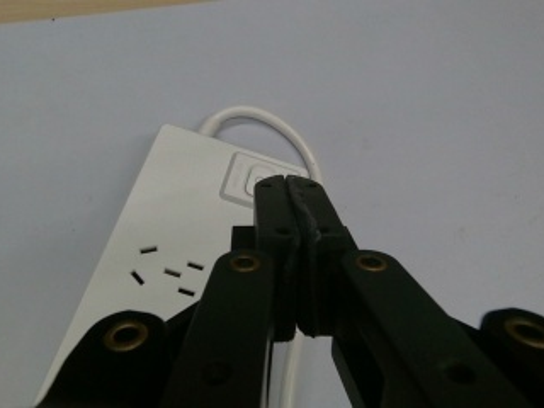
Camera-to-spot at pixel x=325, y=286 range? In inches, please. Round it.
3 in.
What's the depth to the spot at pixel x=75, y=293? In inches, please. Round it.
7 in.
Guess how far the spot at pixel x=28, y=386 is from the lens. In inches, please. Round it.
6 in.
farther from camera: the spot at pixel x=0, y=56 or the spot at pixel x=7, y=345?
The spot at pixel x=0, y=56.
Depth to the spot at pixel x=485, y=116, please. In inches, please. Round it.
11 in.
